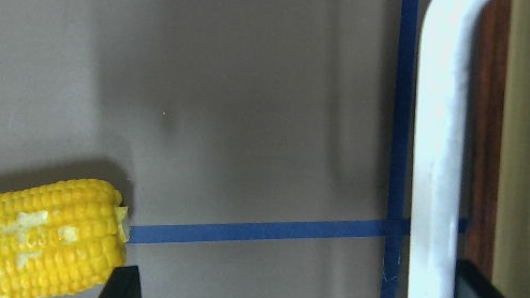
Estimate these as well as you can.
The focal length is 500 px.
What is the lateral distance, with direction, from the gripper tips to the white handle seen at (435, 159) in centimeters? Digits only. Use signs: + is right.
3.8
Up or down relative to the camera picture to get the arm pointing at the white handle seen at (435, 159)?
up
